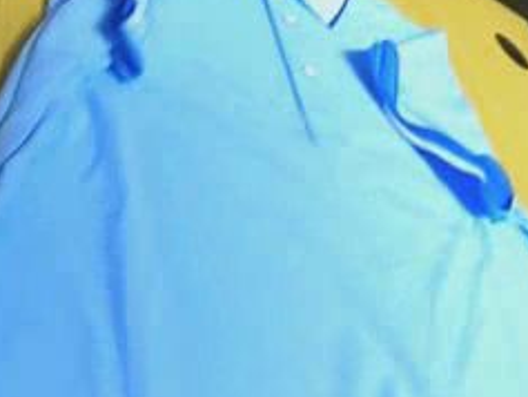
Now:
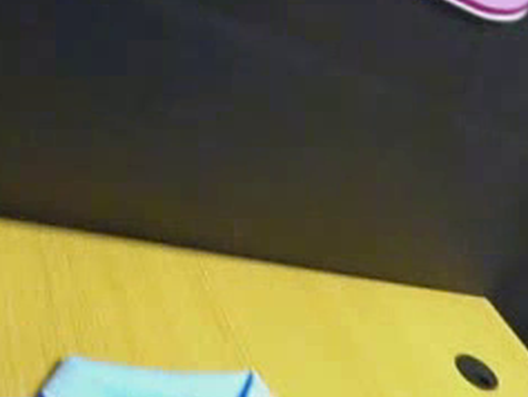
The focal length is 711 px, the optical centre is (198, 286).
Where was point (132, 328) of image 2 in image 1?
out of view
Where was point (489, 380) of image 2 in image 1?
[522, 61]
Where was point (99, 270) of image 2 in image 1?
out of view
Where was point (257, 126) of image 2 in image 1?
out of view
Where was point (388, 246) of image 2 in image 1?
out of view
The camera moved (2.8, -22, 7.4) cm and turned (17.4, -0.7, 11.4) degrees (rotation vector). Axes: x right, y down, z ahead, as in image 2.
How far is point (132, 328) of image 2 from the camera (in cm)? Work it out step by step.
Same point in image 1: out of view, so can't triangulate
Depth by eye ≈ 52.3 cm
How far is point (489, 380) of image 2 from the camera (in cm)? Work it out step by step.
Same point in image 1: (522, 61)
Lens distortion: too large to triangulate
Depth by eye ≈ 66.7 cm
